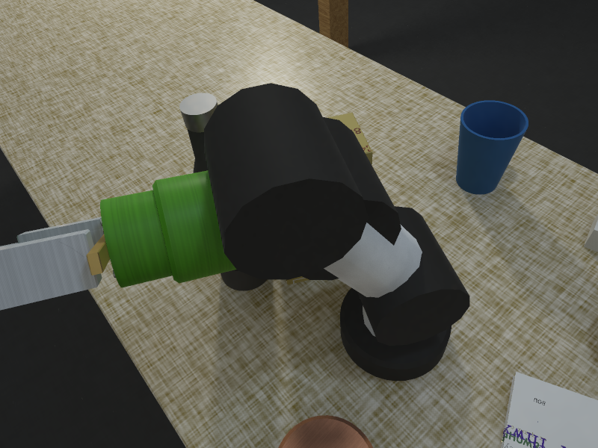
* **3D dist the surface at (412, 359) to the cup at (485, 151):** 10.1 in
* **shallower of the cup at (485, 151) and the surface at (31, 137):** the cup at (485, 151)
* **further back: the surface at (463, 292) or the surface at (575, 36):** the surface at (575, 36)
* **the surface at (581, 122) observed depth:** 67.6 in
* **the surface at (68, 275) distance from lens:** 9.7 in
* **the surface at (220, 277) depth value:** 21.4 in
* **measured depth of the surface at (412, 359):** 16.7 in
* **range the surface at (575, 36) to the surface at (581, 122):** 25.0 in
